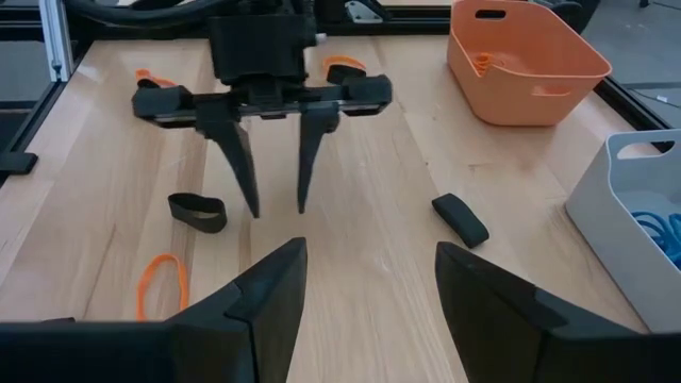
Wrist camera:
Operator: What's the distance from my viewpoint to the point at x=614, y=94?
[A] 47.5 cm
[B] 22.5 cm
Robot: [A]
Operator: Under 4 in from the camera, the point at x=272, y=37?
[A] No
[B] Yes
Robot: [A]
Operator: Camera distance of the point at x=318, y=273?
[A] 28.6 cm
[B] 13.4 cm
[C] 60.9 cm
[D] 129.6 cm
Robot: [A]
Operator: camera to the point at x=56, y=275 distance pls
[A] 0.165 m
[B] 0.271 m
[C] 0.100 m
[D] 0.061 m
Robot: [B]
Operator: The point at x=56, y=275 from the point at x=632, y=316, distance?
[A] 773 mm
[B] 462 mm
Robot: [B]
